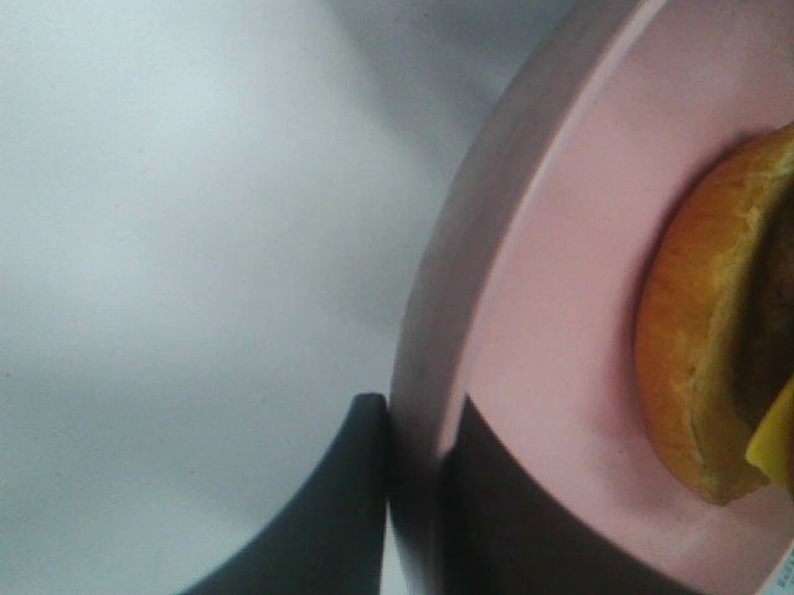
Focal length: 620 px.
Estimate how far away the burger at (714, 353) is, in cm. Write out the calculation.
True span: about 8.1 cm
Opposite edges: (714, 166), (714, 503)
Apparent span = 503 - 166 = 337 px
Depth = focal length * true span / apparent span = 620 * 8.1 / 337 = 14.9 cm
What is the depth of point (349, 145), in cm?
23.7
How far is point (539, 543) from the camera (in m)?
0.071
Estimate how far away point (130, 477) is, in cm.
22.8
